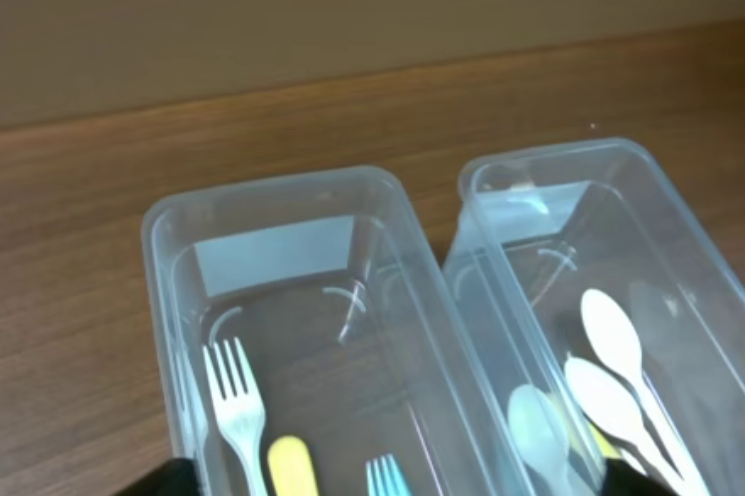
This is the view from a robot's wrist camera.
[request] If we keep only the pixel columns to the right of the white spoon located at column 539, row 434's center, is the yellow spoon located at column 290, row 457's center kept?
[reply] no
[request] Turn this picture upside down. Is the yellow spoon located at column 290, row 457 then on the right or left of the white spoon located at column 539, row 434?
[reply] right
